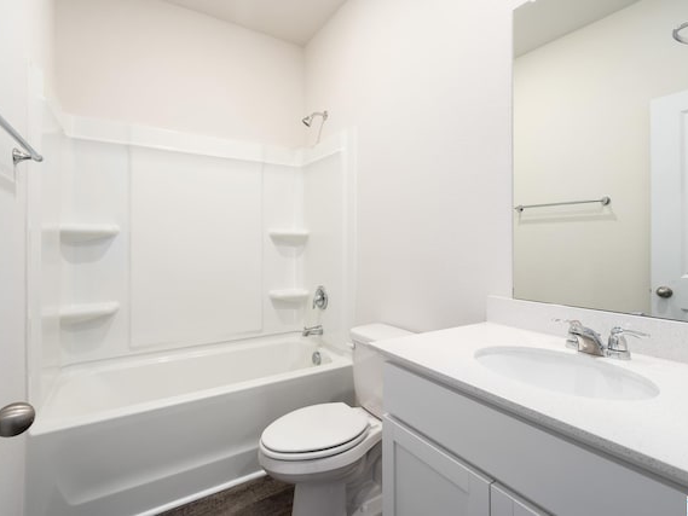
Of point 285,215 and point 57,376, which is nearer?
point 57,376

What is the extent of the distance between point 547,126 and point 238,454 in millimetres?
1961

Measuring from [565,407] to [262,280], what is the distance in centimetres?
214

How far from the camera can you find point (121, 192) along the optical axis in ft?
6.72

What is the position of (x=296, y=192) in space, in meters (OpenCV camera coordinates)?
(-0.36, -0.51, 2.64)

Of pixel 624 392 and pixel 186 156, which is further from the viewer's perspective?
pixel 186 156

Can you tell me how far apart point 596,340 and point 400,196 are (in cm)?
107

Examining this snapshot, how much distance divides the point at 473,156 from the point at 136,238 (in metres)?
1.96

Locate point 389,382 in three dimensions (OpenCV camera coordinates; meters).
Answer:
(0.14, 0.37, 0.99)

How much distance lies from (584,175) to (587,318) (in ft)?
1.50

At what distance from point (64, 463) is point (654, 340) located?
2.05 meters

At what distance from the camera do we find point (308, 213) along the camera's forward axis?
2.55m

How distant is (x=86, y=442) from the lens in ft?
4.47

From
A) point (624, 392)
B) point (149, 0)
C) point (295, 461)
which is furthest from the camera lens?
point (149, 0)

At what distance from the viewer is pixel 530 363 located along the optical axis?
99 centimetres

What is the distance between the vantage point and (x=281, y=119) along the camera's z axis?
263cm

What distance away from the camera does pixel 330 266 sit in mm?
2282

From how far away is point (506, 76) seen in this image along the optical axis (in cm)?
123

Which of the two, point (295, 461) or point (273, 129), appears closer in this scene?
point (295, 461)

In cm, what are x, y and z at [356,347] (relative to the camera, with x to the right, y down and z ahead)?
(6, 46, 172)

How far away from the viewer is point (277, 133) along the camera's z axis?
2.62m

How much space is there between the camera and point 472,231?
1364 millimetres

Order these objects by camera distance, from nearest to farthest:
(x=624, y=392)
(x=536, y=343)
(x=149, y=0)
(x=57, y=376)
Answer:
(x=624, y=392) → (x=536, y=343) → (x=57, y=376) → (x=149, y=0)
